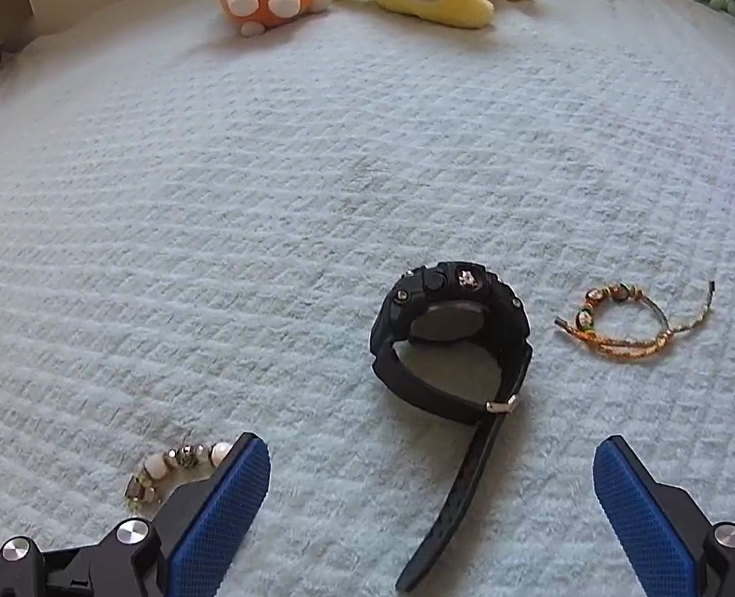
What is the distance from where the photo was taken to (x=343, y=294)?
0.232 m

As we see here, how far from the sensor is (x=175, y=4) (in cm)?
58.9

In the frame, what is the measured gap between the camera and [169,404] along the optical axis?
20.0 centimetres

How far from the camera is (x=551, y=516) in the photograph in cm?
15.8

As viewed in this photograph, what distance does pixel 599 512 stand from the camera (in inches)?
6.15

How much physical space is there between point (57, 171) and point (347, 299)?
1.015 ft

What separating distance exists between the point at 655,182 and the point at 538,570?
0.269m

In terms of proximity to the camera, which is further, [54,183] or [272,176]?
[54,183]

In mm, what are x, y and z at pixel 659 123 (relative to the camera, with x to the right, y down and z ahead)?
(250, -158, 322)

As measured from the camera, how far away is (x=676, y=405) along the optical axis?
17.9 centimetres

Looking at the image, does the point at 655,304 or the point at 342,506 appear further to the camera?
the point at 655,304

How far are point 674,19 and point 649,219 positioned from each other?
577 mm

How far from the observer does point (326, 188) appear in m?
0.280

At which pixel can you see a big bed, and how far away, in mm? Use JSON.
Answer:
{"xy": [208, 205], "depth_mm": 279}

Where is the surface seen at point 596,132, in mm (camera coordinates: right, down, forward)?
(174, -132, 309)

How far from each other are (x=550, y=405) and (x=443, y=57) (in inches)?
13.28

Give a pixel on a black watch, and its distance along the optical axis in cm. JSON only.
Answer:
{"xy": [455, 340], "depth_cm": 20.3}

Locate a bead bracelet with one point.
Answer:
[171,467]

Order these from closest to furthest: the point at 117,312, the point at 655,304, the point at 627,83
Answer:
the point at 655,304, the point at 117,312, the point at 627,83

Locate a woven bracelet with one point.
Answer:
(627, 325)

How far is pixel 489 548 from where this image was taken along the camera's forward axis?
0.154 m
